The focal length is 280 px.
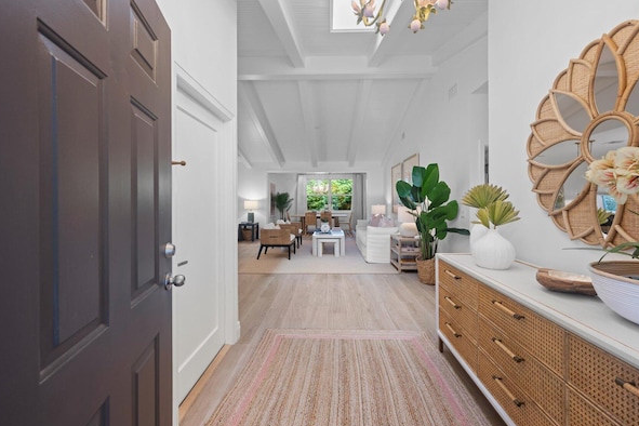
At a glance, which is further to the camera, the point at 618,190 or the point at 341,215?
the point at 341,215

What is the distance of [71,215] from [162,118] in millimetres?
618

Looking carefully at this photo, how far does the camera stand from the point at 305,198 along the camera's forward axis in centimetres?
1190

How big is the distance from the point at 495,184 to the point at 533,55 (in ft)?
2.98

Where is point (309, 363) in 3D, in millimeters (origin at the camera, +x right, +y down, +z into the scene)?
(-70, 1124, 2069)

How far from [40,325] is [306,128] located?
628cm

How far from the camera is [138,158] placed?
0.84m

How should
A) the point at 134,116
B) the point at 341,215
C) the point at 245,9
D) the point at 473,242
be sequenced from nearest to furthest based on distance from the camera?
1. the point at 134,116
2. the point at 473,242
3. the point at 245,9
4. the point at 341,215

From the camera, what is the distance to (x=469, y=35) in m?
3.29

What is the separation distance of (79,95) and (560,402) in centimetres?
174

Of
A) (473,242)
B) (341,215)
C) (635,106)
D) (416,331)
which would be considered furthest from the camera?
(341,215)

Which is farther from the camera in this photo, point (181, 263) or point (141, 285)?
point (181, 263)

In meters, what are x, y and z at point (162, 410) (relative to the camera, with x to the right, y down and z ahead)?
(-0.55, 0.70, 0.99)

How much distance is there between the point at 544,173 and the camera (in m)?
1.71

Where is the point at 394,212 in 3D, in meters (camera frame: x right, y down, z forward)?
(1.89, -0.01, 6.99)

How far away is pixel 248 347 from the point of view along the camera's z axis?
229 centimetres

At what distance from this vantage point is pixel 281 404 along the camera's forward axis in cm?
166

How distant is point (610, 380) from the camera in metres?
0.86

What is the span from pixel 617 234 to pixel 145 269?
1985 mm

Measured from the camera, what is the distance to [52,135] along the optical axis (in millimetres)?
493

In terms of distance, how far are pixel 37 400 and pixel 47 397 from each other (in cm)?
3

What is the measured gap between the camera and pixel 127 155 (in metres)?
0.76

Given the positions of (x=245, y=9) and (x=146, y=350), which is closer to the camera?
(x=146, y=350)
